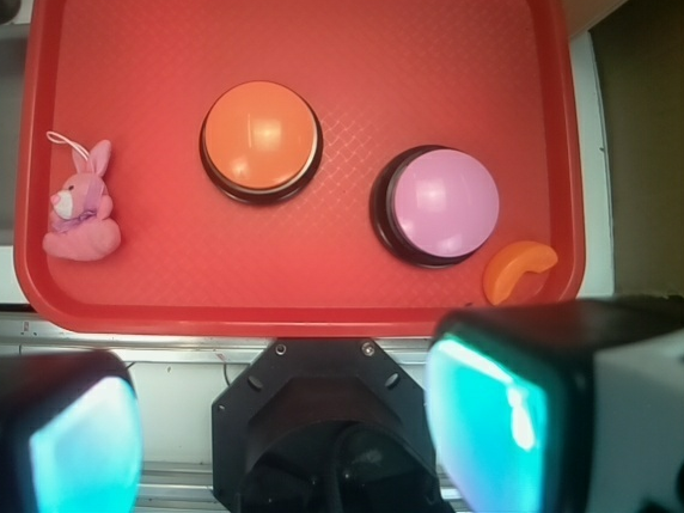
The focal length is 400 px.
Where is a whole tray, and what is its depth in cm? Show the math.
Location: (294, 11)
Endpoints: (23, 138), (578, 138)
Apparent span = 578 - 23 = 555 px
Physical span ≈ 40.3 cm
Depth = focal length · physical span / apparent span = 400 · 40.3 / 555 = 29.0 cm
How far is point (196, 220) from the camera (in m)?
0.284
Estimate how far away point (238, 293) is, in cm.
28.2
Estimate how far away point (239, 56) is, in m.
0.291
